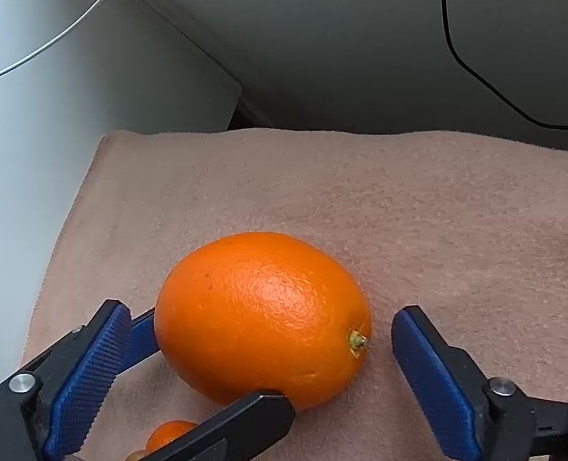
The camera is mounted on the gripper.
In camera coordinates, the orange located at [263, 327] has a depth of 10.0 centimeters.
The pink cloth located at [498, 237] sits 11.6 centimeters from the camera.
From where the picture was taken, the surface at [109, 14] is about 27.5 centimeters away.
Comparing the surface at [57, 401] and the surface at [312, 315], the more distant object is the surface at [312, 315].
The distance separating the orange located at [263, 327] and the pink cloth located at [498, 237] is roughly 8.6 centimeters.
